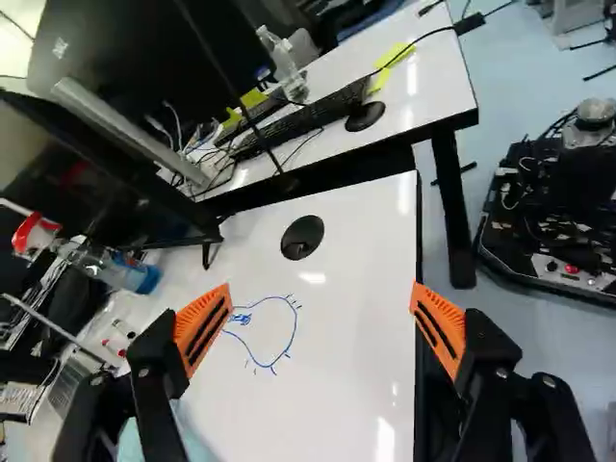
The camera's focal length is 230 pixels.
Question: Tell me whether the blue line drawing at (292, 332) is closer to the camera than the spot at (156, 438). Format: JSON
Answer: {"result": false}

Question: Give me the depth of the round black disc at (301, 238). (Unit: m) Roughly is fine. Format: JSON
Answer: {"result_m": 0.39}

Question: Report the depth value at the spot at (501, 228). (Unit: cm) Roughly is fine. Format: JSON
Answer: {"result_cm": 87}

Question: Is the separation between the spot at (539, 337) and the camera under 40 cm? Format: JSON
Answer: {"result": false}

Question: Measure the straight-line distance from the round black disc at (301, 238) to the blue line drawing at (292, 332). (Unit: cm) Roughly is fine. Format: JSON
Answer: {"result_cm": 15}

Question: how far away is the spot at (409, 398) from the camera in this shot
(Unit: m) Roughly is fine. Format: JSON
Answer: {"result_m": 0.20}

